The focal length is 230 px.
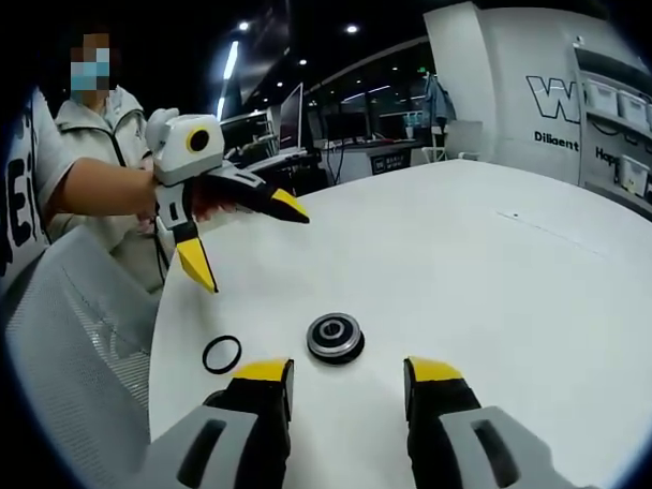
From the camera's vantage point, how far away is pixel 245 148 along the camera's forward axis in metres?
3.42

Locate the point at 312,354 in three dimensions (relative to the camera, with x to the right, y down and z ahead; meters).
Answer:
(-0.012, 0.088, 0.168)

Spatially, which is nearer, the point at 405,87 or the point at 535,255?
the point at 535,255

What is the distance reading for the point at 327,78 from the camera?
3.76 meters

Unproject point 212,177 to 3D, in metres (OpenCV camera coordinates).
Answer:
(-0.127, -0.075, 0.224)

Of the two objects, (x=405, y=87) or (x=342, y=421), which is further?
(x=405, y=87)

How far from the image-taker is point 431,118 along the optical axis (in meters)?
1.93

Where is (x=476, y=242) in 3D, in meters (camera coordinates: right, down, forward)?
(0.202, -0.004, 0.259)

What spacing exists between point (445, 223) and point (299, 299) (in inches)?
9.97

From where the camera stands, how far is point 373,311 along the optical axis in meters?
0.20

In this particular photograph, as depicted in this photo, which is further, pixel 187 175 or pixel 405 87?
pixel 405 87

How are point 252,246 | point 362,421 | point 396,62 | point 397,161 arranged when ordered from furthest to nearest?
point 396,62 → point 397,161 → point 252,246 → point 362,421

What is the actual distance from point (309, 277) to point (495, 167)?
88.4cm

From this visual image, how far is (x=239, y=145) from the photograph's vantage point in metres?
3.51

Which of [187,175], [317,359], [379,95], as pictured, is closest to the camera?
[317,359]

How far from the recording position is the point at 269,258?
33.0 cm

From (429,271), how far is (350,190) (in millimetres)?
411

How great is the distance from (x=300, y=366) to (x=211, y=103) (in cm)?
503.1

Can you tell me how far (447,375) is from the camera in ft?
0.23

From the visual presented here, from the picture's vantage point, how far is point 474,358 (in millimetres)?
125

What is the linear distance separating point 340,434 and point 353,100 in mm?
4764

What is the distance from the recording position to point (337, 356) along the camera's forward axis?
148 mm

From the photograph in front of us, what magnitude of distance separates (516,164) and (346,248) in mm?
1080
